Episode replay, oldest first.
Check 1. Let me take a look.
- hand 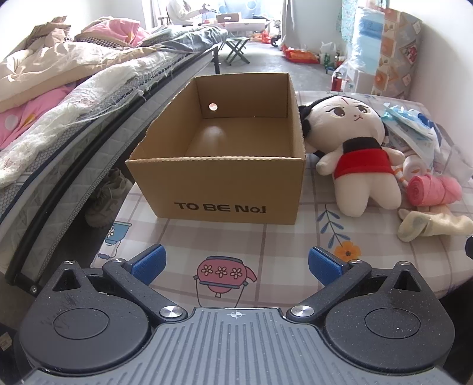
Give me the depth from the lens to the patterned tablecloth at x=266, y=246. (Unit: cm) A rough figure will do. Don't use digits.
Twenty-eight centimetres
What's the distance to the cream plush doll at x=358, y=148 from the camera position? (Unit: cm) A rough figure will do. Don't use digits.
Twenty-seven centimetres
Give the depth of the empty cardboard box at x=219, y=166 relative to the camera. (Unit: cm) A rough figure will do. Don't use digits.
Twenty-four centimetres
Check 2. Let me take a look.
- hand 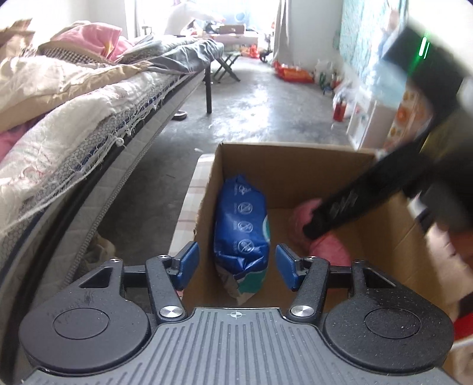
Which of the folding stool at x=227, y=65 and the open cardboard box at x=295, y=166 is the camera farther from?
The folding stool
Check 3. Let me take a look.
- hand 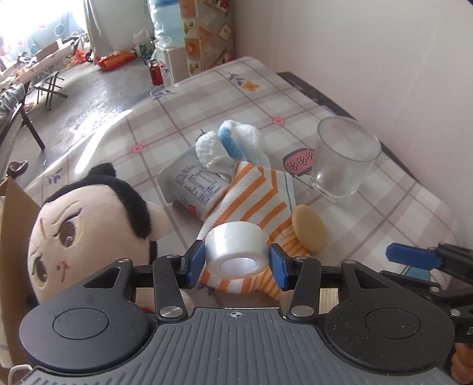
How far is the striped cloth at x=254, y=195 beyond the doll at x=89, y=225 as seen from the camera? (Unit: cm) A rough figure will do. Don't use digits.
Eight centimetres
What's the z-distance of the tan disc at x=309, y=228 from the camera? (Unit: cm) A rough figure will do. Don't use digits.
Twenty-one centimetres
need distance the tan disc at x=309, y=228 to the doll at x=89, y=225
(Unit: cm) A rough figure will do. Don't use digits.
Nineteen centimetres
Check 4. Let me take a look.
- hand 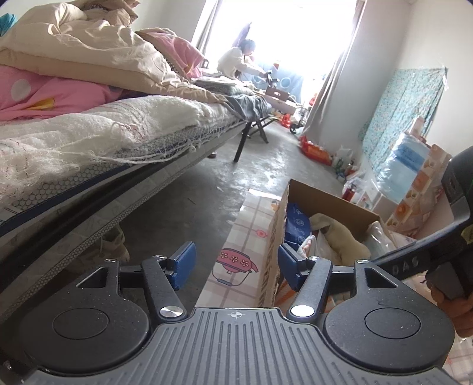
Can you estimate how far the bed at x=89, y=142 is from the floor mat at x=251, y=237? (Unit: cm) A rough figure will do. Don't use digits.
Thirty-one centimetres
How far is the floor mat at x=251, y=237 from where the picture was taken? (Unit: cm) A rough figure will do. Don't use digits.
Forty centimetres
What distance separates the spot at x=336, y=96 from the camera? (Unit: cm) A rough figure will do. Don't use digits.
Two hundred twenty-eight centimetres
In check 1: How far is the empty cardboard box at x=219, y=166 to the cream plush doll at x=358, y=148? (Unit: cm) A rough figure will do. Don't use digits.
Twenty centimetres
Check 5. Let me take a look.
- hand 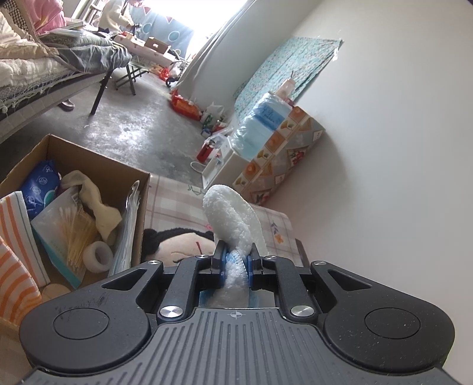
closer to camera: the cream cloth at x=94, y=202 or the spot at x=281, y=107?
The cream cloth at x=94, y=202
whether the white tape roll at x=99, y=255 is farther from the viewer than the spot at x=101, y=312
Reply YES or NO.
YES
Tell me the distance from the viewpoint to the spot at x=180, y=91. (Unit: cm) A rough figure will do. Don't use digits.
Two hundred thirty-nine centimetres
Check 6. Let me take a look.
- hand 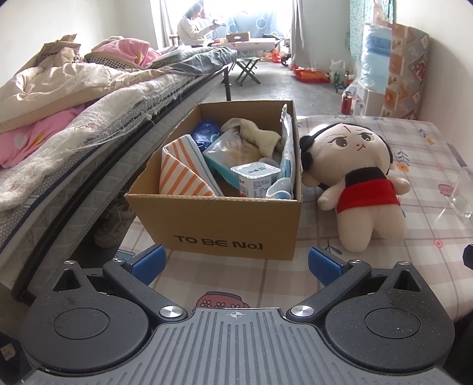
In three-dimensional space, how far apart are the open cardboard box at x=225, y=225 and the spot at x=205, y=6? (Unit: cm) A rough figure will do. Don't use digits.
Three hundred ninety-three centimetres
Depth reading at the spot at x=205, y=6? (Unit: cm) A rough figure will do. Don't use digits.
Two hundred sixty centimetres
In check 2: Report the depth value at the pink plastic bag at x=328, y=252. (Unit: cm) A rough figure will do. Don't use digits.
Twenty-three centimetres
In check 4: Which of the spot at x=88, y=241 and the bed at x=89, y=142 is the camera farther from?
The spot at x=88, y=241
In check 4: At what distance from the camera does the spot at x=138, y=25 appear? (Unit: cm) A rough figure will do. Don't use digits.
One hundred ninety-three centimetres
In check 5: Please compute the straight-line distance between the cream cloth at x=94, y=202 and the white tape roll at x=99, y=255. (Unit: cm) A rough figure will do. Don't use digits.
Eight centimetres
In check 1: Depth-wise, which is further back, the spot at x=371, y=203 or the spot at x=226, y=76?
The spot at x=226, y=76
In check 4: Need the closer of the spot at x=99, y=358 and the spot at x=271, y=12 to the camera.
The spot at x=99, y=358
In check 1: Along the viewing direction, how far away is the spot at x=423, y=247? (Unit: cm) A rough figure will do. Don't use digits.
Twenty-three centimetres
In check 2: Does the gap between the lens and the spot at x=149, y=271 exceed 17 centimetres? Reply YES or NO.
NO
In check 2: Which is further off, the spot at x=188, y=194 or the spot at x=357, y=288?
The spot at x=188, y=194
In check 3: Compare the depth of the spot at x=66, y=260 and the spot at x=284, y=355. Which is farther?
The spot at x=66, y=260
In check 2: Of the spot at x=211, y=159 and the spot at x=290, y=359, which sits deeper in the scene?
The spot at x=211, y=159
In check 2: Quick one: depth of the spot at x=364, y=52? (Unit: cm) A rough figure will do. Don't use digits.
One hundred twenty-nine centimetres
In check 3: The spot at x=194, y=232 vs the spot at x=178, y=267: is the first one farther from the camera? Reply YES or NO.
YES
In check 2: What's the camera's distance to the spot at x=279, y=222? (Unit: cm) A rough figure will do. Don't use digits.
Thirty-two centimetres
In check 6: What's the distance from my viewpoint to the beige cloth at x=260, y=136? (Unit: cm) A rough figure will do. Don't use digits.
Forty-one centimetres
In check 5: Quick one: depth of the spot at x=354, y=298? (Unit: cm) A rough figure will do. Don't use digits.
Six centimetres
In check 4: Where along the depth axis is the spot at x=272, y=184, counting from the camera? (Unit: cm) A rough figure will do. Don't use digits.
One hundred fifty-six centimetres
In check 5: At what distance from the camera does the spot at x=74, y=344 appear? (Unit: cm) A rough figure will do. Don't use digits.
Four centimetres
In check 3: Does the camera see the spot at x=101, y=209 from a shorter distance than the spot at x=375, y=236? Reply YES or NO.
YES
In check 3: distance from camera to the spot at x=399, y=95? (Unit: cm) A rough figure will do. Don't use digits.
Thirty-five centimetres
